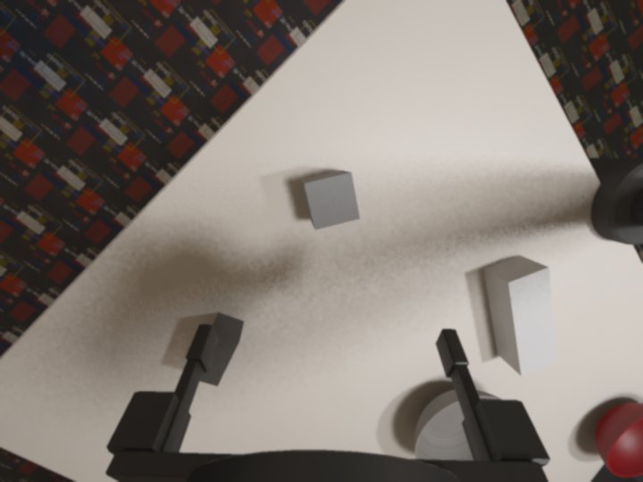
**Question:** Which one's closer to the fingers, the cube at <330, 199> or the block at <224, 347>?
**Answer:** The cube

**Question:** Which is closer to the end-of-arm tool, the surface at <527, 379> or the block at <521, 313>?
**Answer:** The block at <521, 313>

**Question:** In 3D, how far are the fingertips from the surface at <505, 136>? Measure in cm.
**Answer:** ~26.1 cm

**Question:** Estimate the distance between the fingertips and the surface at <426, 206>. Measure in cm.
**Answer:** ~19.3 cm

